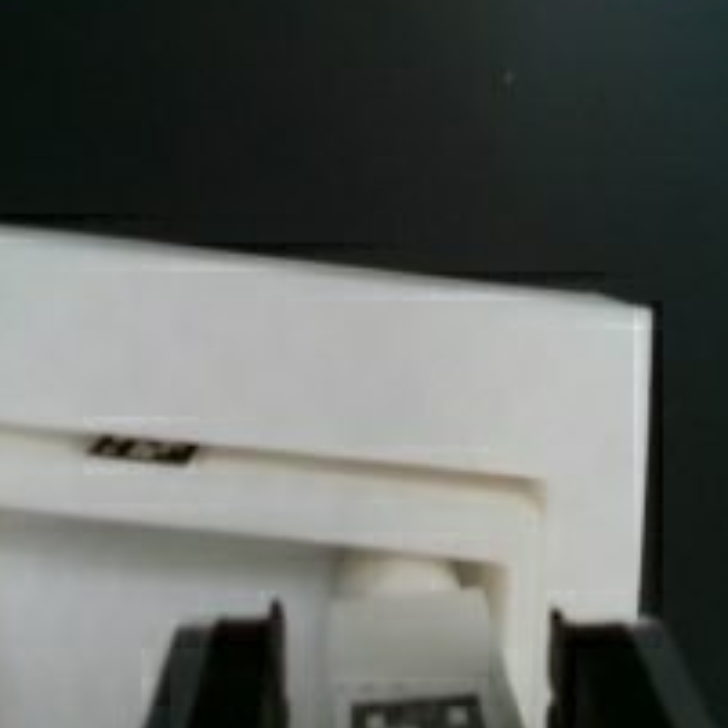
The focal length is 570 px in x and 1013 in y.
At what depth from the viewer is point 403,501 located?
11.0cm

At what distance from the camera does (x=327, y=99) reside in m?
0.133

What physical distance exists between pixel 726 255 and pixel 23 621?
0.568ft

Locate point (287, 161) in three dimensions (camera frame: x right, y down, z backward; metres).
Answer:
(-0.018, -0.027, -0.133)

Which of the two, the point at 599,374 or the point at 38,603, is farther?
the point at 38,603

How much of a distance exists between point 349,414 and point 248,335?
2.1 cm

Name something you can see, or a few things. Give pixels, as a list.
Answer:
- black-and-white tag (414, 708)

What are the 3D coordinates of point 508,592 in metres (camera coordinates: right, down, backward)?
(0.028, 0.025, -0.111)

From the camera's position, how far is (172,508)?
0.108m

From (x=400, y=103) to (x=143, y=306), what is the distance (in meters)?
0.063

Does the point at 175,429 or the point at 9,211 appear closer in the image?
the point at 175,429

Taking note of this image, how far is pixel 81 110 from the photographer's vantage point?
13.2 cm

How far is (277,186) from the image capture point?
0.439ft

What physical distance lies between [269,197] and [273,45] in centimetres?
1.9

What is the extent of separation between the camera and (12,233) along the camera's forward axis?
0.110 m

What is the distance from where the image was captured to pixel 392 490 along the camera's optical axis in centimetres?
11.0

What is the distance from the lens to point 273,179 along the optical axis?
0.134 metres
